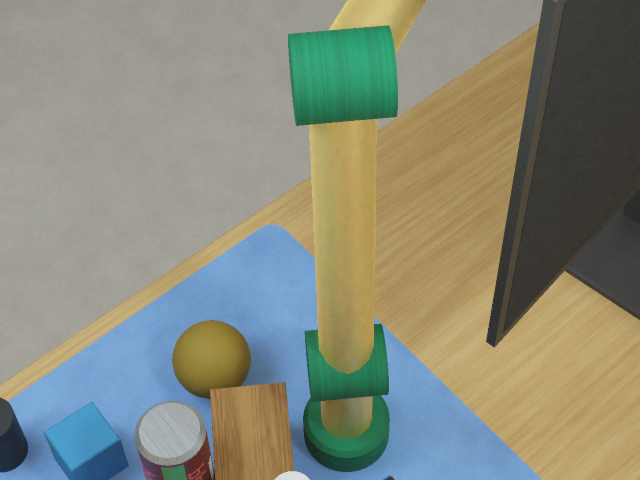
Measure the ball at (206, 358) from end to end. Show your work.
True size ≈ 6.5 cm
Edge pixels: (174, 372), (246, 342)
Size in the image = √((246 - 174)² + (372 - 342)²) = 78 px
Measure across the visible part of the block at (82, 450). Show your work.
True size ≈ 5.2 cm
Edge pixels: (60, 465), (114, 431)
Size in the image = √((114 - 60)² + (465 - 431)²) = 64 px
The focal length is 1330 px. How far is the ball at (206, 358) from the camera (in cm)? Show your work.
Distance from the camera = focal length · true size / size in the image = 1330 · 6.5 / 78 = 110.8 cm
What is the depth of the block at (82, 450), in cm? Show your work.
Distance from the camera = focal length · true size / size in the image = 1330 · 5.2 / 64 = 108.1 cm
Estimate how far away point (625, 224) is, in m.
1.23
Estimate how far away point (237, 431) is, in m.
1.04
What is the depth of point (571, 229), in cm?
98.4
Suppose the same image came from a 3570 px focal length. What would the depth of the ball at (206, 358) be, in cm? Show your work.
Distance from the camera = focal length · true size / size in the image = 3570 · 6.5 / 78 = 297.5 cm
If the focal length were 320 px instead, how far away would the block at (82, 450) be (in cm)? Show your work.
Distance from the camera = focal length · true size / size in the image = 320 · 5.2 / 64 = 26.0 cm
